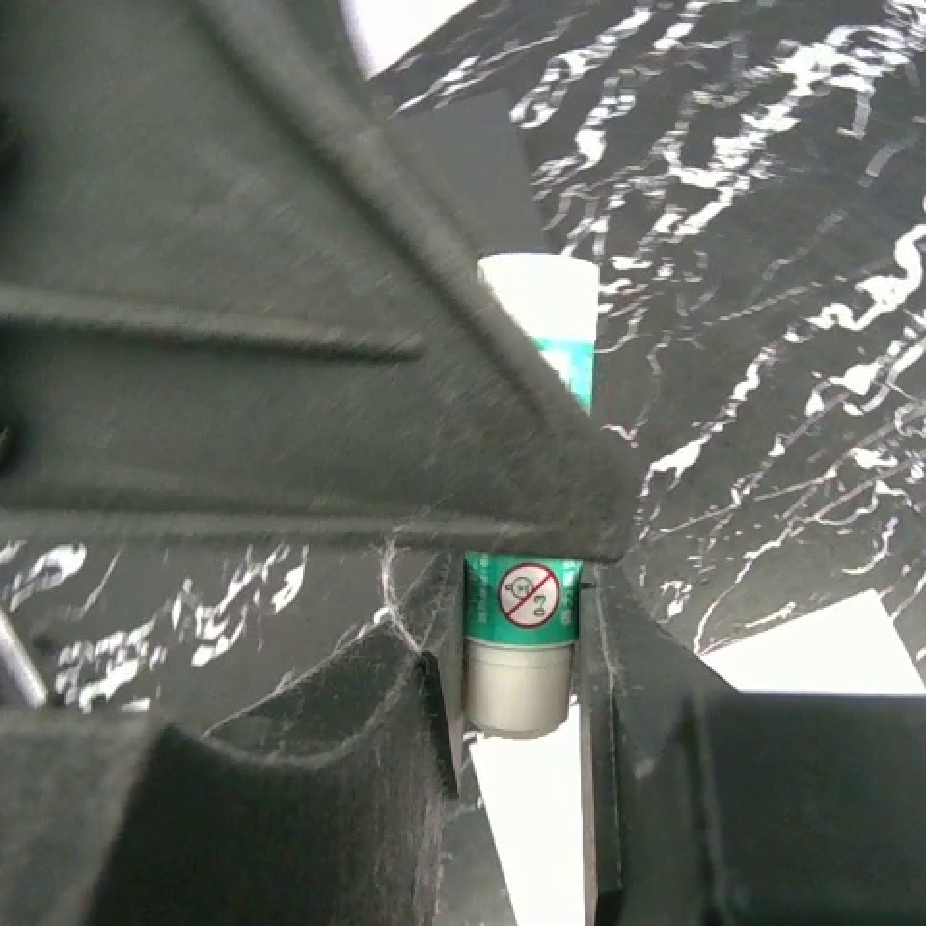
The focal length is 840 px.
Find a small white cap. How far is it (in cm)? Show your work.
Location: (516, 676)
Edges: (515, 738), (520, 649)
Apparent span = √((520 - 515)² + (738 - 649)²) = 89 px
Actual span ≈ 1.4 cm
Depth = focal length · actual span / apparent span = 840 · 1.4 / 89 = 13.2 cm
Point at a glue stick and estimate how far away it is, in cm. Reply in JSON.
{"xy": [537, 593], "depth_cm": 12.8}
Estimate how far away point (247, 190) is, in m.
0.089
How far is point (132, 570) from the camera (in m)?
0.499
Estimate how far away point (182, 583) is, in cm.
48.9
